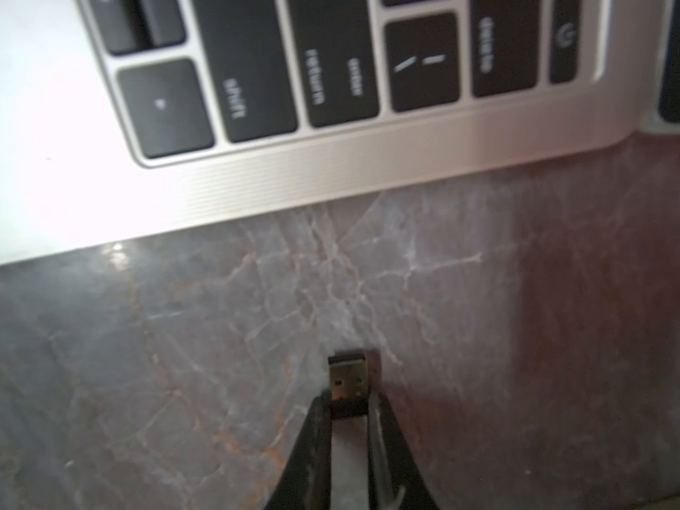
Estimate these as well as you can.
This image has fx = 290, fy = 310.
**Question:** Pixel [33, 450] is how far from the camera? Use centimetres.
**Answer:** 9.7 cm

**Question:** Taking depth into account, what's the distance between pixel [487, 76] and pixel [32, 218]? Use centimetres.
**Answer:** 11.3 cm

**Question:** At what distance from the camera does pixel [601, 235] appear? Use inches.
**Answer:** 3.5 in

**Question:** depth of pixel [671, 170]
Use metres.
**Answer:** 0.085 m

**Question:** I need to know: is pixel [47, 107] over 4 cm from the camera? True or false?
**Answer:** True

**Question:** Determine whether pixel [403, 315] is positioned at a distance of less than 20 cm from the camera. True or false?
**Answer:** True

